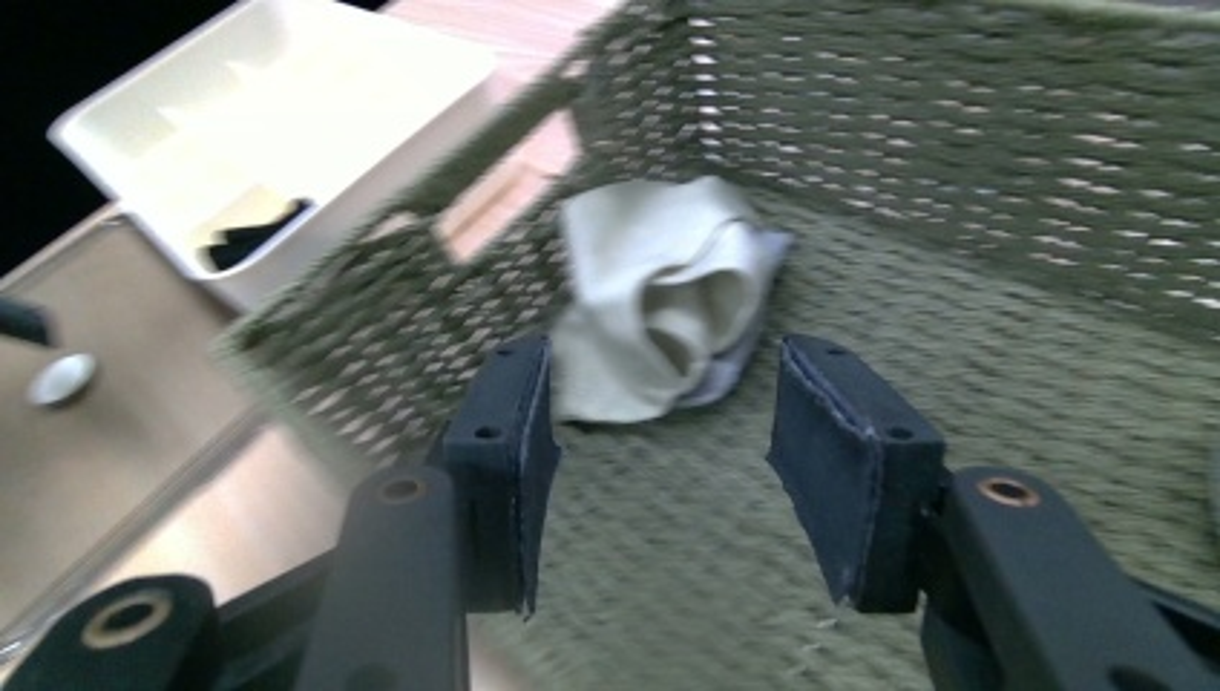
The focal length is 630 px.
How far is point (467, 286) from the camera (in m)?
0.272
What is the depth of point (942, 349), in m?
0.266
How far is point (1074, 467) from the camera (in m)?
0.228
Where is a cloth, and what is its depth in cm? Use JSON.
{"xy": [663, 295], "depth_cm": 25.2}
